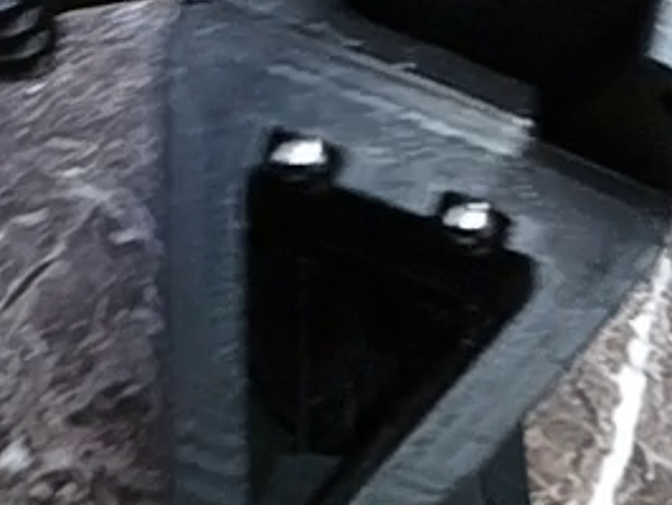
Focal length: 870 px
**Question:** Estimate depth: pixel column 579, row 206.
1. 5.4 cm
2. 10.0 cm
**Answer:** 2

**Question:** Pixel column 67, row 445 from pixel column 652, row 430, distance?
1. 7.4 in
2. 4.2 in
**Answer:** 2

